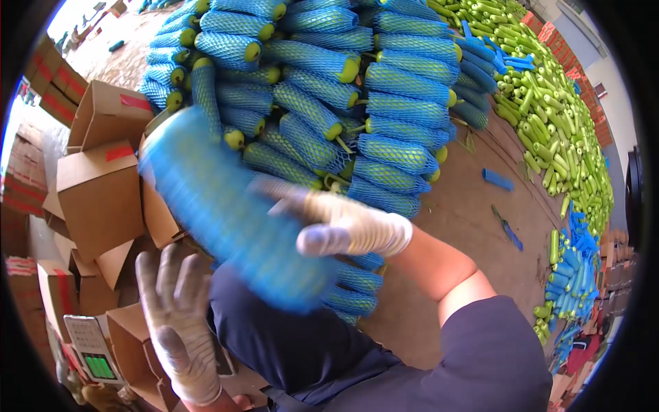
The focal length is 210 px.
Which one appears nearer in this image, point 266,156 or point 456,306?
point 456,306

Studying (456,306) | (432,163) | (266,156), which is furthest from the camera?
(266,156)

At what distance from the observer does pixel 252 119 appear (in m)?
0.549

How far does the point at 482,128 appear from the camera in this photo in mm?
724

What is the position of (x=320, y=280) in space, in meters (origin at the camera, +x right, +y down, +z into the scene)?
(0.000, 0.076, 0.188)

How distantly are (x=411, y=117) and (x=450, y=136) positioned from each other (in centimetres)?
13.6

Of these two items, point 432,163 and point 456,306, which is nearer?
point 456,306

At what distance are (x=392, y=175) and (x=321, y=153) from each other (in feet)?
0.646

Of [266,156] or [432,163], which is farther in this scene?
[266,156]

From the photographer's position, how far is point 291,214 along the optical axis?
0.206 metres

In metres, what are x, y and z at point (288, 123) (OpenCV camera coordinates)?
(-0.089, -0.208, 0.553)

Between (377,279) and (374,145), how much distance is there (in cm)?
37.2

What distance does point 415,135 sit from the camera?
488mm

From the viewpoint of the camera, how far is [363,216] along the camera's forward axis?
0.205m

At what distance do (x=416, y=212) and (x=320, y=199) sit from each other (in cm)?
46.2

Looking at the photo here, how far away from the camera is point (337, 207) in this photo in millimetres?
204

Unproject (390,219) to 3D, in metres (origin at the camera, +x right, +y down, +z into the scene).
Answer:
(0.078, 0.023, 0.225)

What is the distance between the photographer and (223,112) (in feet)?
1.779

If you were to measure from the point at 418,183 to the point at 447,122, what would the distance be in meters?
0.191

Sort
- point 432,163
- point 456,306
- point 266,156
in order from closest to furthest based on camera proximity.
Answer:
point 456,306 → point 432,163 → point 266,156

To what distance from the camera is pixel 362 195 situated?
0.567m

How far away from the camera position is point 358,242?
0.192 meters

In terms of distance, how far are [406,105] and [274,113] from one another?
38.8 cm
